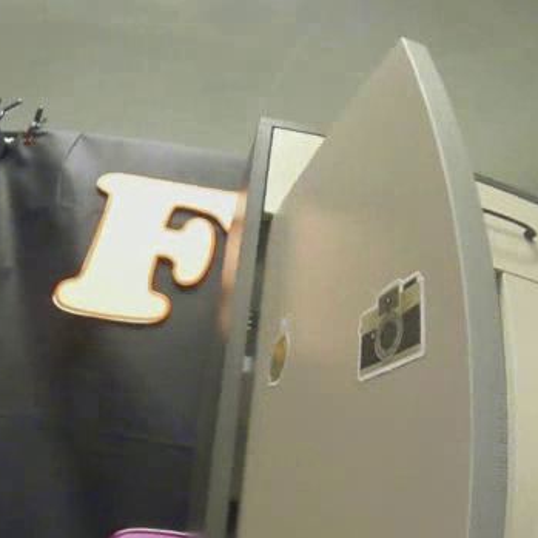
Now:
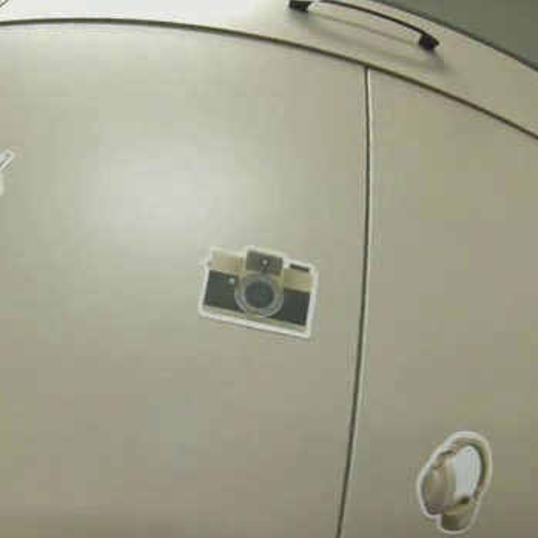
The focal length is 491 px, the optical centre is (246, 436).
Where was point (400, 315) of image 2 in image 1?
[528, 443]
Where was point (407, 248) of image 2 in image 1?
[530, 406]
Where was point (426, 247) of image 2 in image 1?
out of view
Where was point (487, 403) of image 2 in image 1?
out of view
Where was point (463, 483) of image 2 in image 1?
out of view
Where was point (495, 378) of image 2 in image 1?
out of view
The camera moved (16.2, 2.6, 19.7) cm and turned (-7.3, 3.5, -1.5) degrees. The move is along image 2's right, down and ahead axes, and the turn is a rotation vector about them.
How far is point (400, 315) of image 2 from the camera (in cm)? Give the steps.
Same point in image 1: (528, 443)
Lens distortion: too large to triangulate
Depth ≈ 21.2 cm
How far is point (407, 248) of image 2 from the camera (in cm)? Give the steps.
Same point in image 1: (530, 406)
Lens distortion: too large to triangulate
Depth ≈ 21.4 cm
